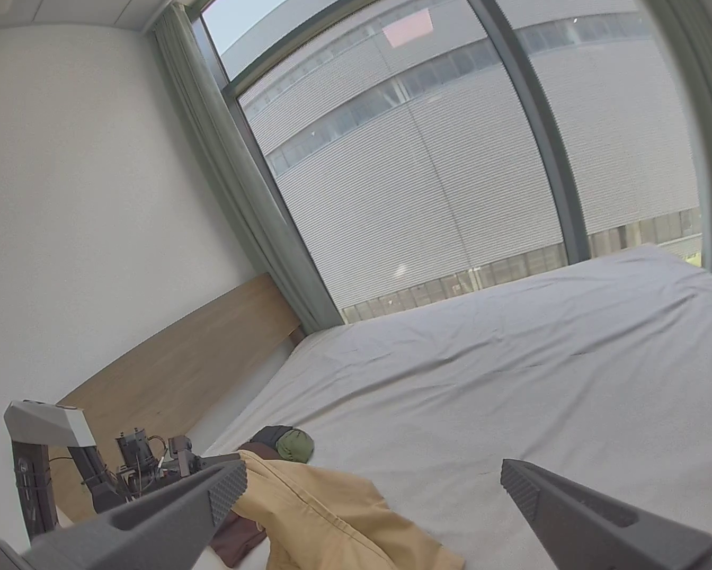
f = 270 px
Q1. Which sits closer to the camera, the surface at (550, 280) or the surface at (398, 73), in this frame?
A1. The surface at (550, 280)

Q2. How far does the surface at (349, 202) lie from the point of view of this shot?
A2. 4.9 feet

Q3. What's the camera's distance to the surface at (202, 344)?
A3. 3.7 feet

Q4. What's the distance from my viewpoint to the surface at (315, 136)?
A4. 4.7 feet

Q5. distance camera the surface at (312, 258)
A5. 5.5 feet

